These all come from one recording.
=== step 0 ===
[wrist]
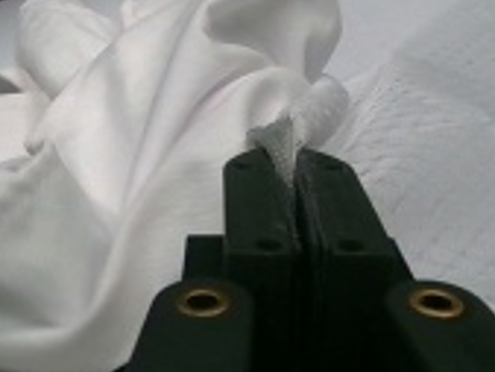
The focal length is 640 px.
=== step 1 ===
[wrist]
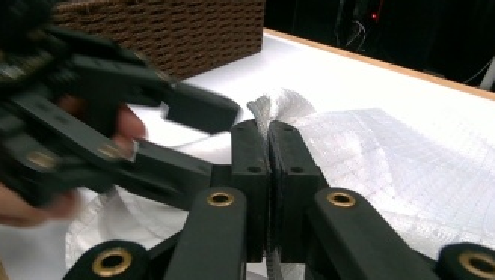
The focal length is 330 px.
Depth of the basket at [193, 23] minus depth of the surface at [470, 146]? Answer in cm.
8.1 cm.
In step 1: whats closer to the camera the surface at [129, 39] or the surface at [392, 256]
The surface at [392, 256].
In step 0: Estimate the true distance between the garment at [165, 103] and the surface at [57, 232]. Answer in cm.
4.4 cm.
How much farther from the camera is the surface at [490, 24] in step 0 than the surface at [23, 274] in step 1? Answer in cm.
14.9 cm.
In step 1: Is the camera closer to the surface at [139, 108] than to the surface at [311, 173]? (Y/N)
N.
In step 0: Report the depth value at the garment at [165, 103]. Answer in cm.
16.1 cm.
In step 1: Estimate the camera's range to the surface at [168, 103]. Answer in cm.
17.3 cm.
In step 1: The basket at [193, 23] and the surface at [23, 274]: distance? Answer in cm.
32.5 cm.
